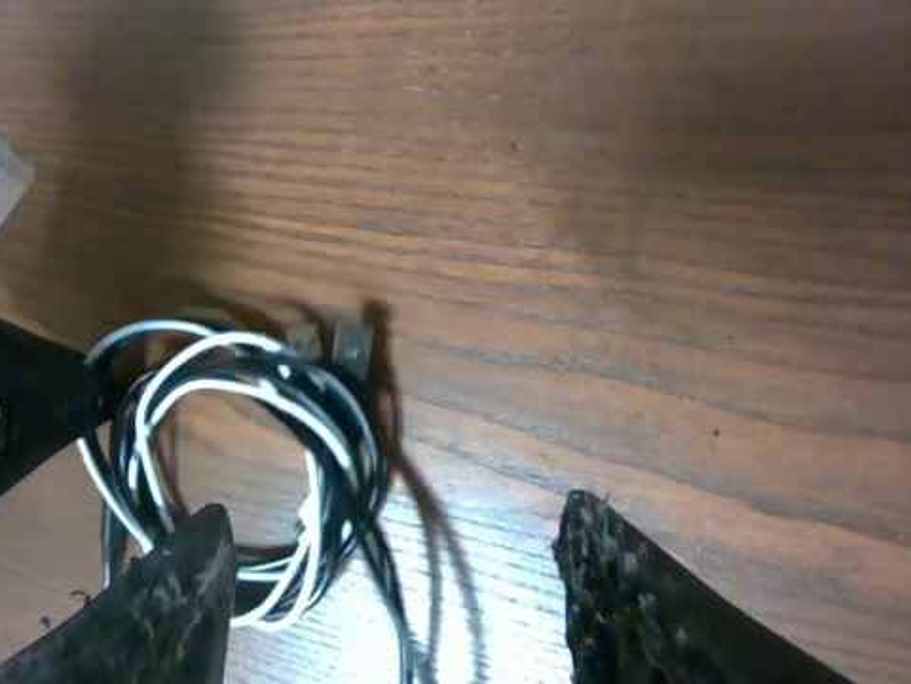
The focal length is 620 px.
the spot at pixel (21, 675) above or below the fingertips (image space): below
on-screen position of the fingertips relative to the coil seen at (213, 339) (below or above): below
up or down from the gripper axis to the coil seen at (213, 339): down
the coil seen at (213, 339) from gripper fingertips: 15.0 centimeters
